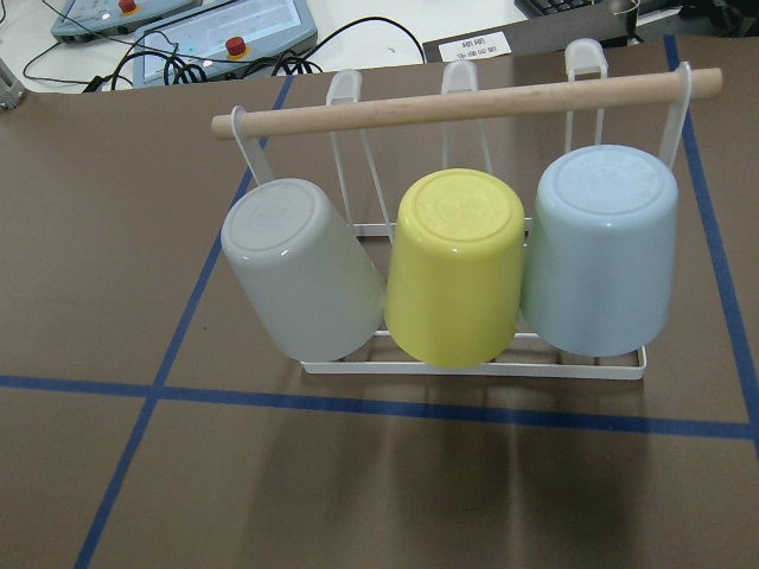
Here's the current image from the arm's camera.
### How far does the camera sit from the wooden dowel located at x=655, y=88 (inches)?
The wooden dowel located at x=655, y=88 sits about 9.8 in away.

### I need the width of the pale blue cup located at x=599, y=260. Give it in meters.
Roughly 0.065 m.

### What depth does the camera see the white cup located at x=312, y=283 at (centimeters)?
Roughly 26.3 cm.

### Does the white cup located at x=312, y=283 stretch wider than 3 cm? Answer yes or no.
yes

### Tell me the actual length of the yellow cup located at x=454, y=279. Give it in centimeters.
Looks like 10.4 cm.

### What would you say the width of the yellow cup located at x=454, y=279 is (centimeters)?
About 6.3 cm.

